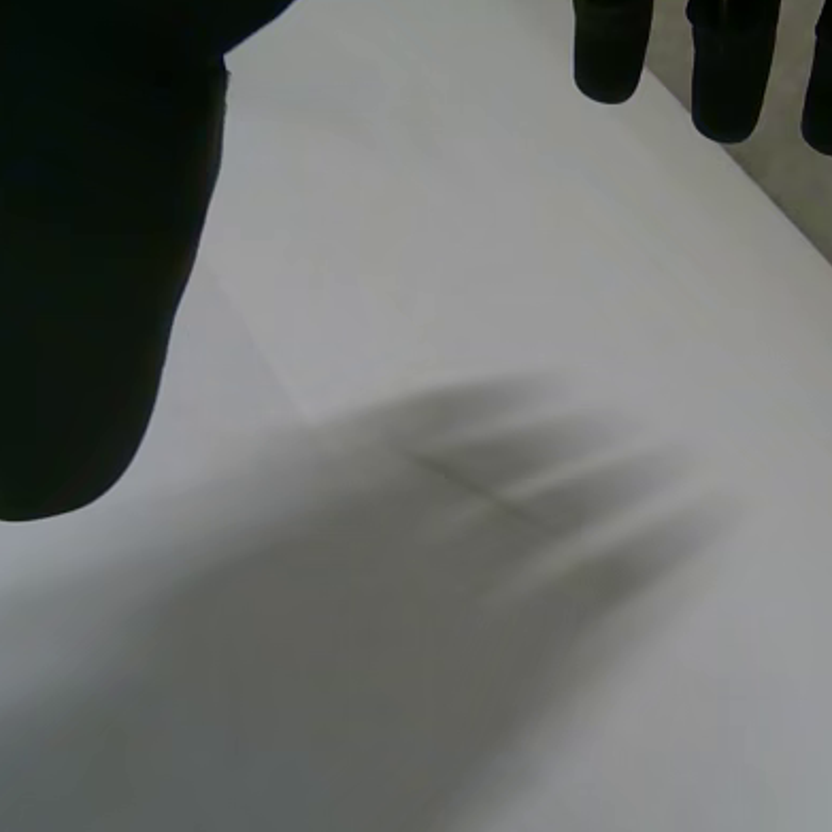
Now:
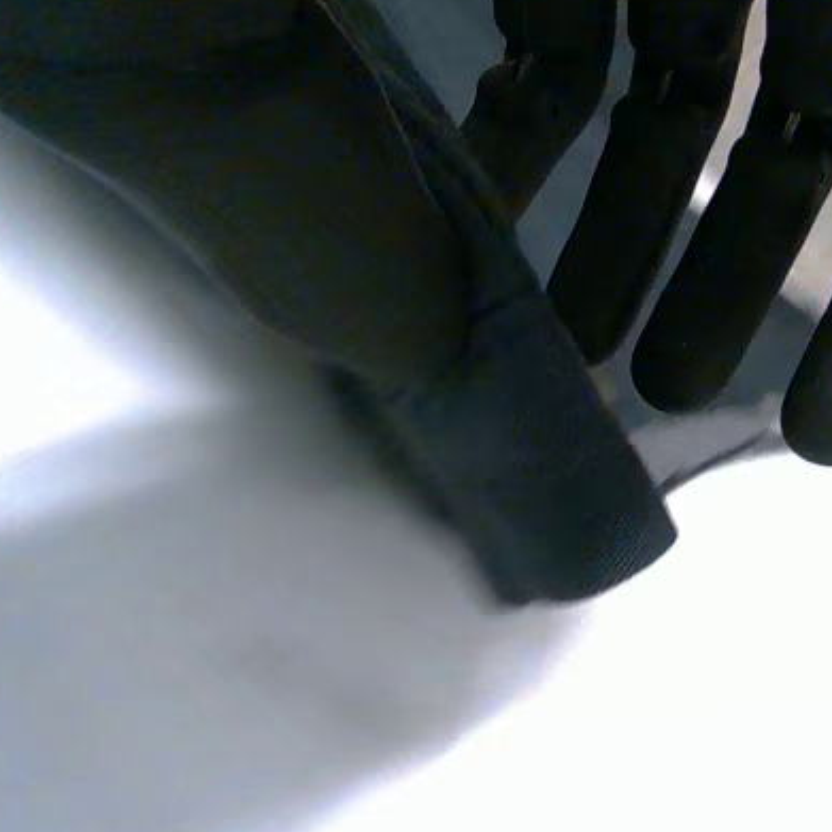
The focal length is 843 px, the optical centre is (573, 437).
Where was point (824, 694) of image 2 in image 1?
out of view
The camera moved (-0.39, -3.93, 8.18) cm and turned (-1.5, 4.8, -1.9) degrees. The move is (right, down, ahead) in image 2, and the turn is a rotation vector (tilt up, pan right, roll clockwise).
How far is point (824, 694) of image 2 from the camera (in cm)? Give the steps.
In image 1: out of view, so can't triangulate
Estimated depth ≈ 26.8 cm
